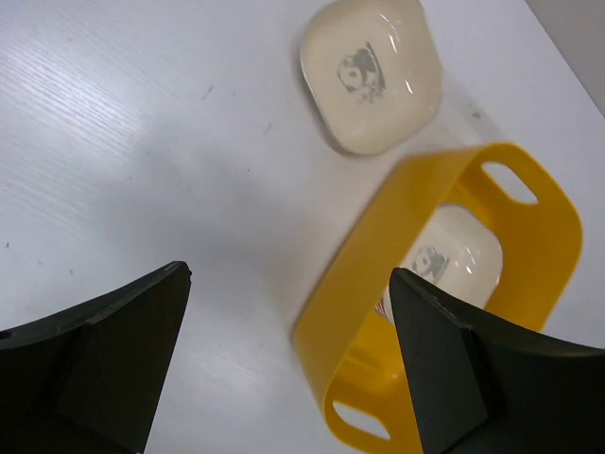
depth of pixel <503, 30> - 43.6 centimetres.
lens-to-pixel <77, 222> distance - 31.4 centimetres.
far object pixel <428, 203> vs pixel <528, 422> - Pixel <428, 203>.
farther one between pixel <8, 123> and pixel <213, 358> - Pixel <213, 358>.
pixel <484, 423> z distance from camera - 7.2 centimetres.
